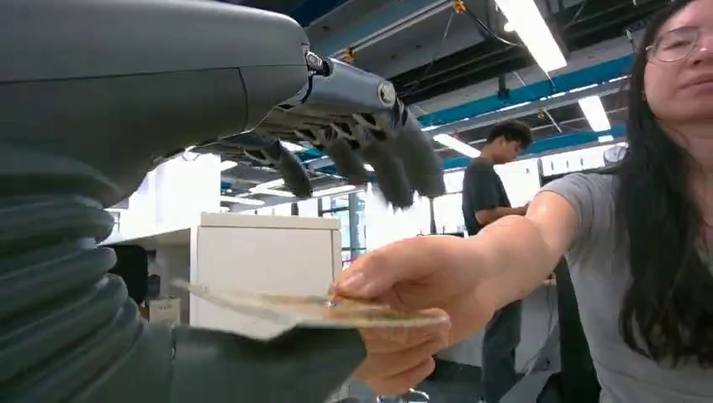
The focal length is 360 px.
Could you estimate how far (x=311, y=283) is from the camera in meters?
0.444

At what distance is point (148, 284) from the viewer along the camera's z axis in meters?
0.677

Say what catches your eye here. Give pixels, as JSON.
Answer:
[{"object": "card", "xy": [312, 310]}]

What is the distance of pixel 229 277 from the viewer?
1.229 ft
